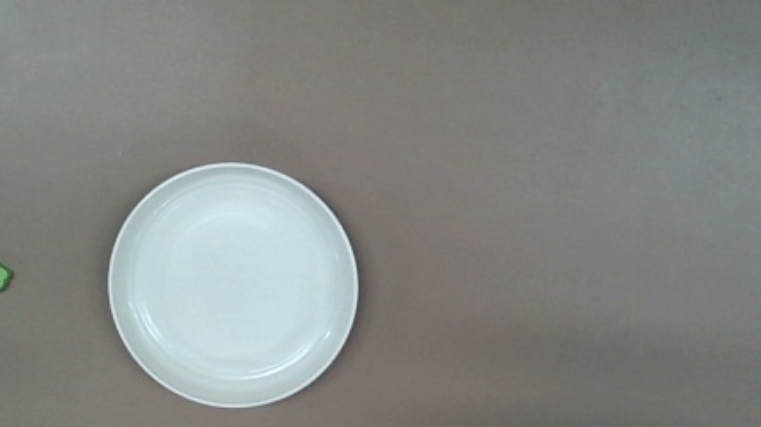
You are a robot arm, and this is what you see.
width (the beige plate) (centimeters) ... 20.0
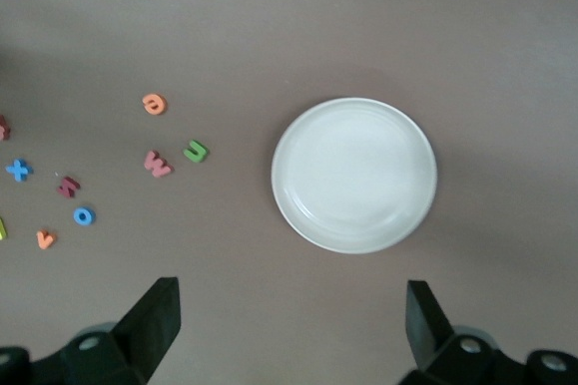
width (the bare beige plate) (centimeters) ... 20.2
